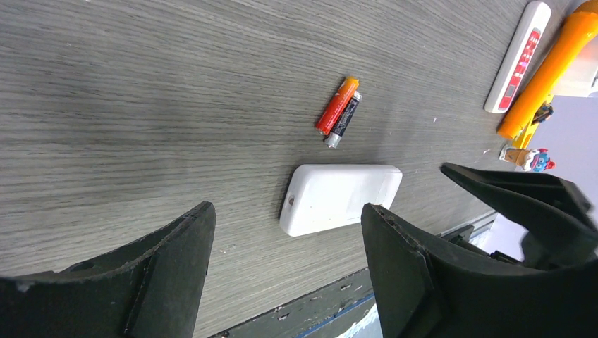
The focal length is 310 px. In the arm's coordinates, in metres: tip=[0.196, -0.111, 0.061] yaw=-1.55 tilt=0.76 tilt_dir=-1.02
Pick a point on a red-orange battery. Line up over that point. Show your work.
Red-orange battery: pixel (348, 88)
Spot straight below the gripper: (237, 166)
Error right in the image ~ 0.084 m
Error up in the image ~ 0.035 m
Image right, in the arm's axes = (cos(yaw), sin(yaw)) = (cos(-1.55), sin(-1.55)) = (0.021, -1.000)
Image up, in the arm's axes = (-sin(yaw), cos(yaw)) = (1.000, 0.021)
Move = error right * image right + error up * image up = 0.084 * (0.021, -1.000) + 0.035 * (1.000, 0.021) = (0.037, -0.083) m
Target = tip + move = (0.196, -0.111) + (0.037, -0.083) = (0.233, -0.194) m
Length of the move = sqrt(0.037**2 + (-0.083)**2) = 0.091 m
Lined up to begin with (within 0.02 m)? 0.091 >= 0.02, so no
